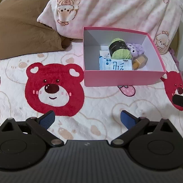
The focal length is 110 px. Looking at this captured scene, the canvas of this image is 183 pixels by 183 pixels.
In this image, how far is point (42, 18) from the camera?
307 millimetres

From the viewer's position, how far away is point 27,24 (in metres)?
0.323

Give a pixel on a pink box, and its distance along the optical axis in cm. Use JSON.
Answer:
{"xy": [122, 79], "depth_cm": 33.0}

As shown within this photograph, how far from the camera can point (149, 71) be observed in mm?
301

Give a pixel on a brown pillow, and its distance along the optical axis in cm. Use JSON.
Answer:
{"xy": [15, 29], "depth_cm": 32.4}

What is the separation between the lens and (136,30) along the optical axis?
0.374m

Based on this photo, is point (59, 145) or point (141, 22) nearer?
point (59, 145)

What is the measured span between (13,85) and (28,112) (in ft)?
0.440

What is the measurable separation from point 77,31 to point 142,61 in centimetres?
29.1

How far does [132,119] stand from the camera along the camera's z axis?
10.7 centimetres

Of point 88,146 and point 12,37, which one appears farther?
point 12,37

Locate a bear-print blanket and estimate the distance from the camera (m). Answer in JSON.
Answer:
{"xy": [54, 90], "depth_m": 0.352}

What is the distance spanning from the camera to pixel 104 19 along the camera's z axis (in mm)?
363

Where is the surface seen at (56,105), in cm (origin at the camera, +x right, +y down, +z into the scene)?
(-11.2, 4.7, 33.1)

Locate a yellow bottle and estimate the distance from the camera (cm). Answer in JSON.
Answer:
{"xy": [140, 62], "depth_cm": 38.0}

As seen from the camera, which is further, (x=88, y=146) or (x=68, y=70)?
(x=68, y=70)

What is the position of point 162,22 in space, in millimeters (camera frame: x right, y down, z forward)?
(345, -326, 340)

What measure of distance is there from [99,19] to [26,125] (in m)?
0.439

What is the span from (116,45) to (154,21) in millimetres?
254

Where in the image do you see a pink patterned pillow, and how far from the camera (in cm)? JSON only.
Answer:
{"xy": [113, 15], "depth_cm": 35.2}

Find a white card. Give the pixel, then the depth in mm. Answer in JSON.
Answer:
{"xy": [104, 53], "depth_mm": 409}

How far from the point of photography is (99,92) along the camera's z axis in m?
0.368

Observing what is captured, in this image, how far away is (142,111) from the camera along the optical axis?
34.5 centimetres
